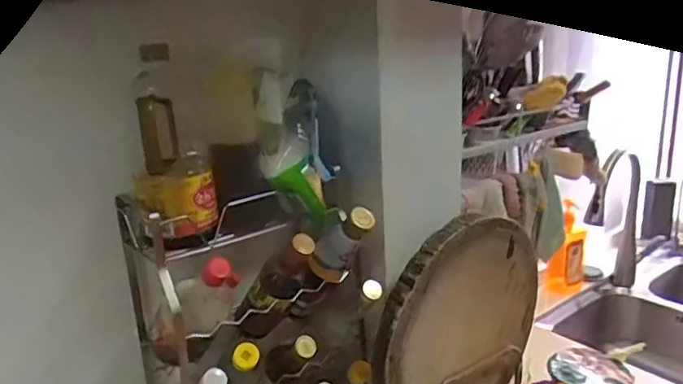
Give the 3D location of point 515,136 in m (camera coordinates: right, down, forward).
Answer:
(0.418, -0.134, 1.340)

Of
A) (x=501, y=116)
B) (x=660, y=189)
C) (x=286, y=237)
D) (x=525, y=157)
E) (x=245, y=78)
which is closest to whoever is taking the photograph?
(x=245, y=78)

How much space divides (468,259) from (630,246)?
3.460 ft

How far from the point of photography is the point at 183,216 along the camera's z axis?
28.00 inches

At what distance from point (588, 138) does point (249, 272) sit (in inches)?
38.26

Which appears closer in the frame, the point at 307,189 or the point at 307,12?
the point at 307,189

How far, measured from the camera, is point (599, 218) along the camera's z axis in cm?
154.7

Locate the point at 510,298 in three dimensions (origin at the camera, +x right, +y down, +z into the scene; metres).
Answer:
(0.316, 0.200, 1.043)

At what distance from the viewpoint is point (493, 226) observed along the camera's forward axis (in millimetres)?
912

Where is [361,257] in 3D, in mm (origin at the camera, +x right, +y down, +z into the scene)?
(30, 98, 832)

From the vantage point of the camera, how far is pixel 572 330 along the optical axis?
1.532 meters

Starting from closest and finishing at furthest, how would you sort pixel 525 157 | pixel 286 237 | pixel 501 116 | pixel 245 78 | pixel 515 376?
1. pixel 245 78
2. pixel 286 237
3. pixel 515 376
4. pixel 501 116
5. pixel 525 157

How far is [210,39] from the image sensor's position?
0.802 metres

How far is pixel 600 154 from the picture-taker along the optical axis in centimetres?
144.5

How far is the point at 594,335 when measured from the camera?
1526 mm

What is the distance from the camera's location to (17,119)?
1159 mm

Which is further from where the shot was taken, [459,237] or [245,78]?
[459,237]

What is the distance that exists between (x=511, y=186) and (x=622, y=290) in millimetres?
741

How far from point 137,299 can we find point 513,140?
3.024 ft

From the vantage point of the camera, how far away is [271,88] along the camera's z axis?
2.524 feet

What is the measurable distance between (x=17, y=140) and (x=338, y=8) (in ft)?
2.402

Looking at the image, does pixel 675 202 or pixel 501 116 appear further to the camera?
pixel 675 202

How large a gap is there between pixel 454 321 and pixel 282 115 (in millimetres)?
430
